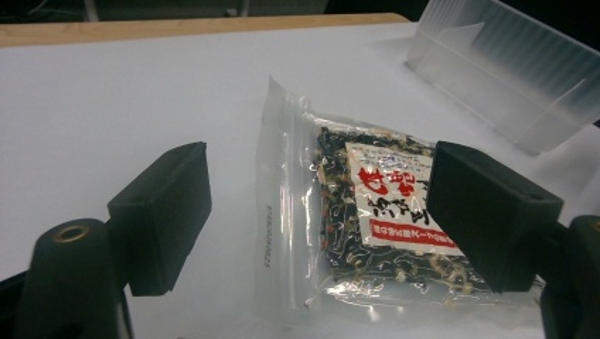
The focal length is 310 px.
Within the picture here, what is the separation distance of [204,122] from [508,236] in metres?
0.232

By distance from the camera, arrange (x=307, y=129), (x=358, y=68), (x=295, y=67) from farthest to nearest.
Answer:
(x=358, y=68) → (x=295, y=67) → (x=307, y=129)

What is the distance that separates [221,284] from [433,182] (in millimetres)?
130

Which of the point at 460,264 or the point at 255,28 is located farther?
the point at 255,28

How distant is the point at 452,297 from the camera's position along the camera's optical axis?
0.191 m

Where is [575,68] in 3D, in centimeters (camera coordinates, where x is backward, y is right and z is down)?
(-39.4, 35.5, -13.1)

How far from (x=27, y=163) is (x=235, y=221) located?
0.135 m

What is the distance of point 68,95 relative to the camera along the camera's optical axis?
0.782 ft

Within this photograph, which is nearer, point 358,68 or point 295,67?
point 295,67

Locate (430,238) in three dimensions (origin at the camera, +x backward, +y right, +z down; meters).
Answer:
(-0.212, 0.091, 0.047)

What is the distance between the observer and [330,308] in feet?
0.592

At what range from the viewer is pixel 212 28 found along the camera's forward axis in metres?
0.382

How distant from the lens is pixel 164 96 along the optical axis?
0.266m

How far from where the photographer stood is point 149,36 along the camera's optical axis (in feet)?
1.102

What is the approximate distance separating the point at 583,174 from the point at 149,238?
47.8 cm

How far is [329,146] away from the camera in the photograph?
258mm

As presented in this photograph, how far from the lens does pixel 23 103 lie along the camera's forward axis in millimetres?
221

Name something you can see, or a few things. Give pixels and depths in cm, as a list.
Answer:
- packet (354, 218): 21.0 cm
